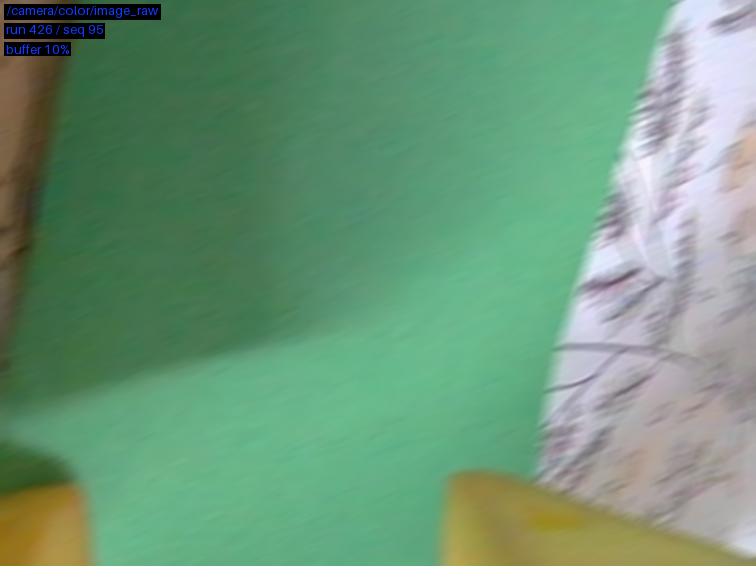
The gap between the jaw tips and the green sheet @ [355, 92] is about 1.8 inches.
